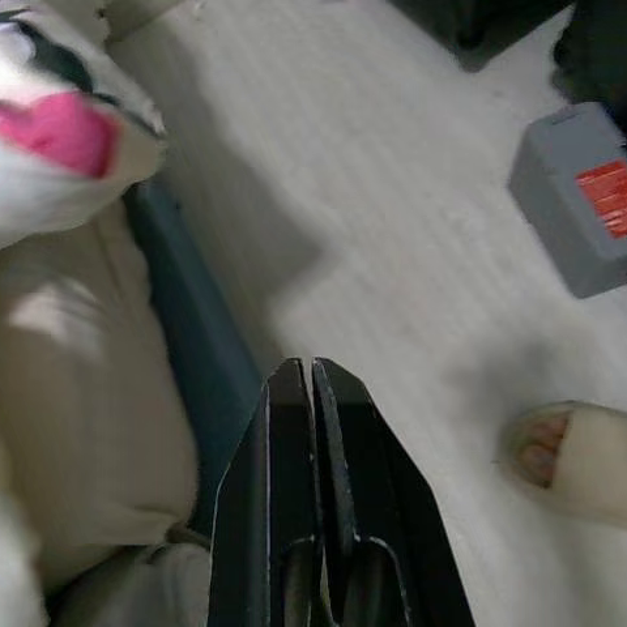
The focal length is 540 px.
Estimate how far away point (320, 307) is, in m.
0.718
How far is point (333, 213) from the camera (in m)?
0.776
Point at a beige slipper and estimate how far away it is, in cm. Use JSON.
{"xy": [593, 464], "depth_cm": 54.5}
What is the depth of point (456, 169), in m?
0.756
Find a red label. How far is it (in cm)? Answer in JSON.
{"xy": [597, 195], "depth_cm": 56.1}
